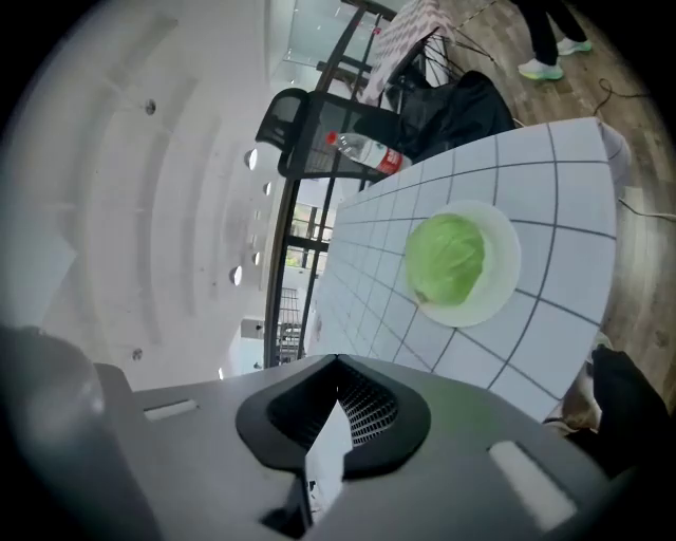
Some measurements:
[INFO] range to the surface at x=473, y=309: 14.4 centimeters
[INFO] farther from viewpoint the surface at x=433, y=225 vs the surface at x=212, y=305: The surface at x=212, y=305
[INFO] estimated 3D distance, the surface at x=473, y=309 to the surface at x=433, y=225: 10.3 centimeters
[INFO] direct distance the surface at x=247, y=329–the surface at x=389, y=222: 592.6 centimeters
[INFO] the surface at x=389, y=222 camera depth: 32.3 centimeters
